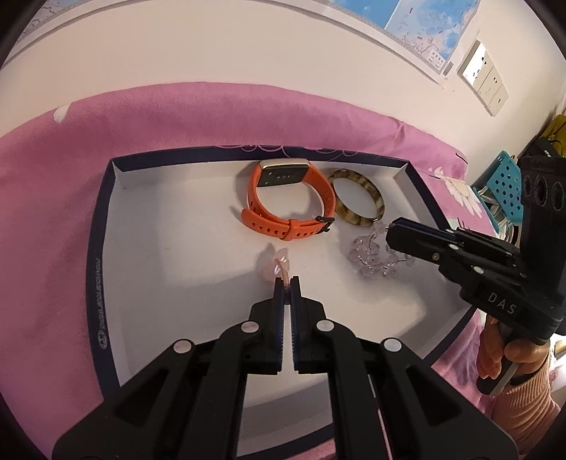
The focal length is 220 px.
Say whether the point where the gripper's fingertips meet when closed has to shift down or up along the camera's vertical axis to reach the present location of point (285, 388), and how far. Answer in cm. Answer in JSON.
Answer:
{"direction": "down", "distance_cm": 5.7}

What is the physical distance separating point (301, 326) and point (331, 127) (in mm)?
230

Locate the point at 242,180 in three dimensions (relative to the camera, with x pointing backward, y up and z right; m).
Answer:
(-0.163, 0.037, -0.033)

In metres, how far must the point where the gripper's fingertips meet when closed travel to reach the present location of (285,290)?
0.012

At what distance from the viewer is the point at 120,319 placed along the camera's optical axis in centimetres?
8.8

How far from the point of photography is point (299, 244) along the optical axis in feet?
0.501

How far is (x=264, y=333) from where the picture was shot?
78 millimetres

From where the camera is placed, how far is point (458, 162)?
39.9 centimetres

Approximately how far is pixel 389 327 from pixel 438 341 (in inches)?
2.73

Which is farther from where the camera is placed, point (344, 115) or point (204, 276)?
point (344, 115)

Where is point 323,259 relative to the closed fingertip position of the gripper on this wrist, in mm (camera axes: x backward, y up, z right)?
(-22, 13, 28)

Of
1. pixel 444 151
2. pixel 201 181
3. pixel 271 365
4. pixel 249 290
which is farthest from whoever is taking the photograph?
pixel 444 151

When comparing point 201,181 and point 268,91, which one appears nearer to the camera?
point 201,181

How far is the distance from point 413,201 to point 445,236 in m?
0.115

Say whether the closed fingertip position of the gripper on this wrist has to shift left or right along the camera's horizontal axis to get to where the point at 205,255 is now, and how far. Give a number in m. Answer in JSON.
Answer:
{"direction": "left", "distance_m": 0.049}

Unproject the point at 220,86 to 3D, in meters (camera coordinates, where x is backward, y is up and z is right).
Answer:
(-0.171, 0.137, -0.063)

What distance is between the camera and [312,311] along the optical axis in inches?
3.54

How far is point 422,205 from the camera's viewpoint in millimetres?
216

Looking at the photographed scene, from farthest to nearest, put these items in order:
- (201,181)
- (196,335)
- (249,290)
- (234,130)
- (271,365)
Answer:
1. (234,130)
2. (201,181)
3. (249,290)
4. (196,335)
5. (271,365)

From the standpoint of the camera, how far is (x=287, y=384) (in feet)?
0.334

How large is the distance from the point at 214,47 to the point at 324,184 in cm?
16.6

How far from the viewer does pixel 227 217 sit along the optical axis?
146mm

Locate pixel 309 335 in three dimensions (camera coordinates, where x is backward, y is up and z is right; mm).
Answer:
(-77, -42, 9)

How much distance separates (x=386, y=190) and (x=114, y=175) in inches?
10.10

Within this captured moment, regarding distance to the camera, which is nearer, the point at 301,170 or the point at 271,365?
the point at 271,365

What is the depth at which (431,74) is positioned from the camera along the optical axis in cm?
20.3

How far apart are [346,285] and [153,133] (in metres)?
0.220
